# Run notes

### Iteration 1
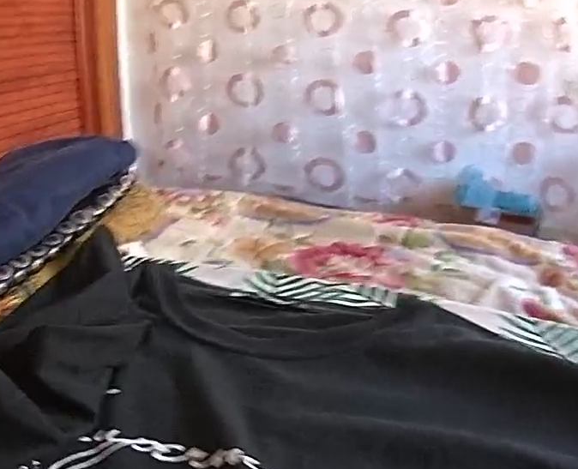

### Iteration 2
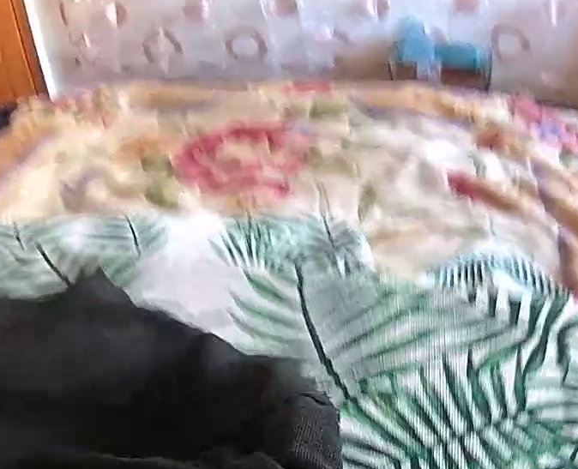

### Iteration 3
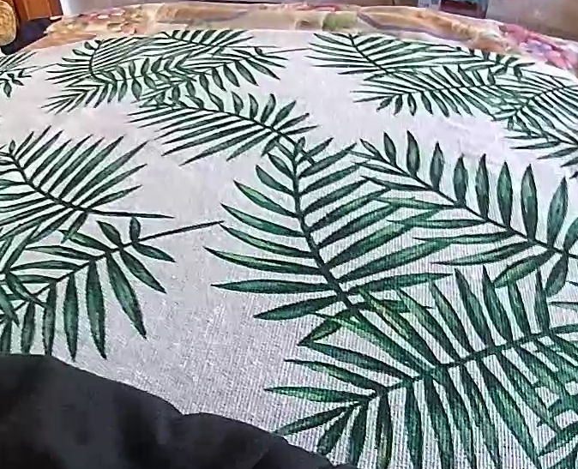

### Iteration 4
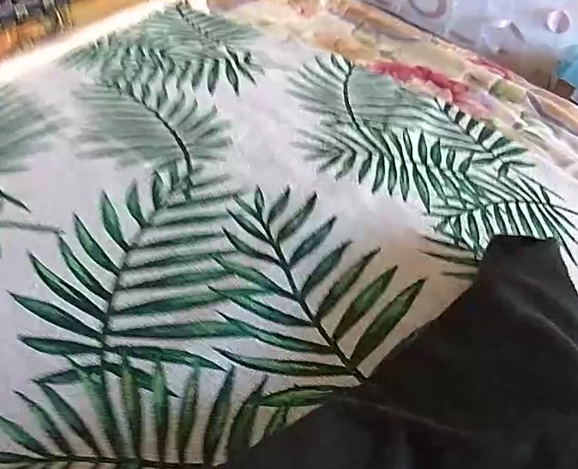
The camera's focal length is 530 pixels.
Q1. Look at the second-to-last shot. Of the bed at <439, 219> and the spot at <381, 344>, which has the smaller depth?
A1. The spot at <381, 344>

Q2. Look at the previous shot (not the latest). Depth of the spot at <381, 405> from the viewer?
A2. About 0.13 m

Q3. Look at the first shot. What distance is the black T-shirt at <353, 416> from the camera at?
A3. About 0.28 m

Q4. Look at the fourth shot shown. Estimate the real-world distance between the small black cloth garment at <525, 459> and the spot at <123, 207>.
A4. About 0.18 m

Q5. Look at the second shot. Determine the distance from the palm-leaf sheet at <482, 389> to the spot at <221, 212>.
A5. About 0.62 m

